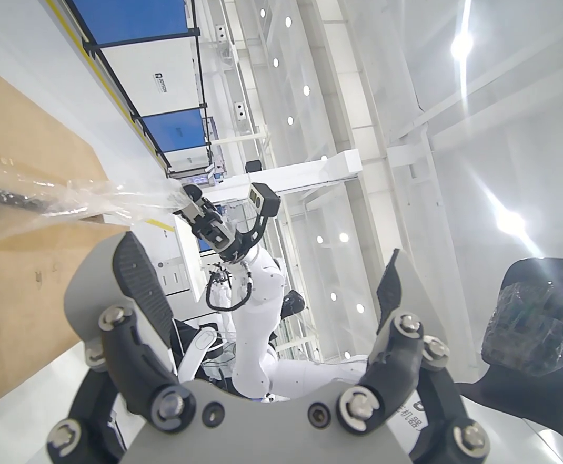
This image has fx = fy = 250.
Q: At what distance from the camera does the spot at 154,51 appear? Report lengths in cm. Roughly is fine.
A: Approximately 273 centimeters
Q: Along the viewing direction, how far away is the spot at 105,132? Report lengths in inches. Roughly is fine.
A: Approximately 101 inches
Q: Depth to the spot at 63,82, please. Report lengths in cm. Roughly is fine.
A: Approximately 184 centimeters
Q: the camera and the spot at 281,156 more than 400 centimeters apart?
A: Yes
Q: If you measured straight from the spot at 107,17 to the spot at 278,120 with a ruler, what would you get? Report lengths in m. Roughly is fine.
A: Approximately 5.34 meters
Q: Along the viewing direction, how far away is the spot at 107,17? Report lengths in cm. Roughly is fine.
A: Approximately 217 centimeters
